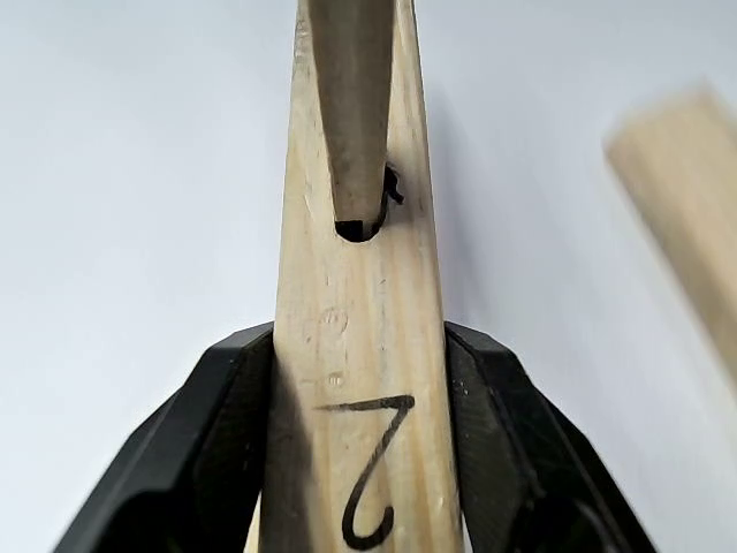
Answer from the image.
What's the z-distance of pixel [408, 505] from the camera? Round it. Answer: 3 inches
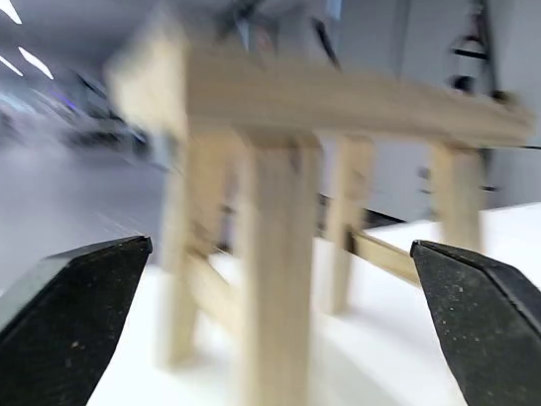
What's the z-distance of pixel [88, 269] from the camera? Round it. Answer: 3 inches
